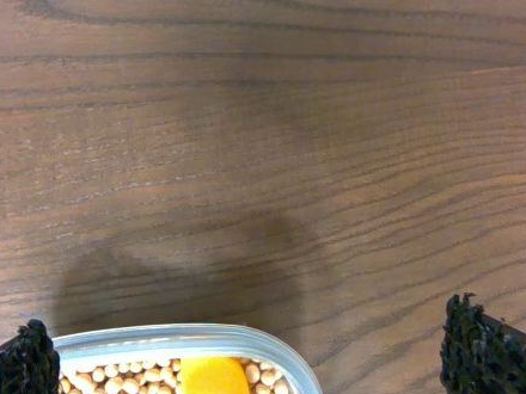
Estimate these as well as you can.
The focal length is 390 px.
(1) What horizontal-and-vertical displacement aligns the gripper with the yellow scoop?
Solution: 1.0cm left and 7.0cm down
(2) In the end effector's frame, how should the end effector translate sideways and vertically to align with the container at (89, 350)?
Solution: 6.2cm left and 4.7cm down
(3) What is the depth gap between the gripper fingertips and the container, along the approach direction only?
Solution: 4.9cm
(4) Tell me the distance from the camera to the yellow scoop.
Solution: 17.1cm
